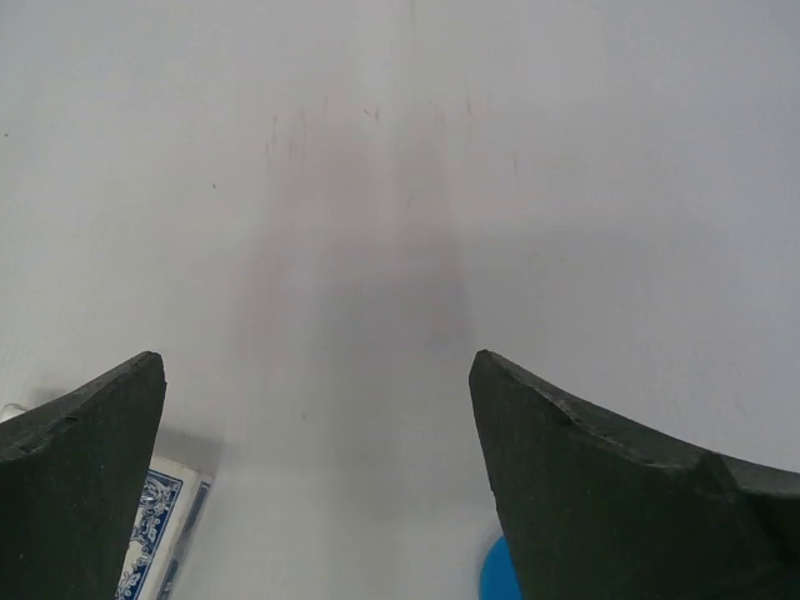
How far must I translate sideways so my jaws align with the blue disc located at [493, 574]? Answer in m. Roughly is fine. Return JSON. Use signs: + is right.
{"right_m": 0.06}
